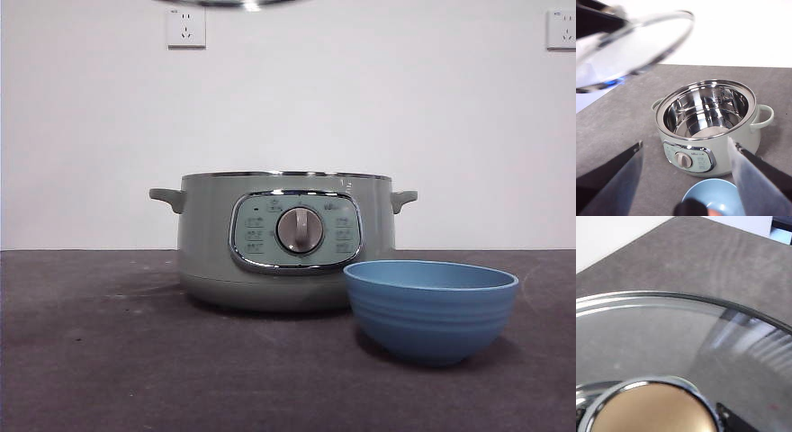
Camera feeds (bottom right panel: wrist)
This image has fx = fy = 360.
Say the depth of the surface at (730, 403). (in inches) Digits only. 10
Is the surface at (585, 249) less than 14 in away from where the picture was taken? No.
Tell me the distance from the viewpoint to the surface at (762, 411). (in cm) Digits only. 25
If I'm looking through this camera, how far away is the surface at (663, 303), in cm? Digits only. 26
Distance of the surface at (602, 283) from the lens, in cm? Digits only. 81
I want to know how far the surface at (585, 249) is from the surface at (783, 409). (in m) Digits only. 0.70
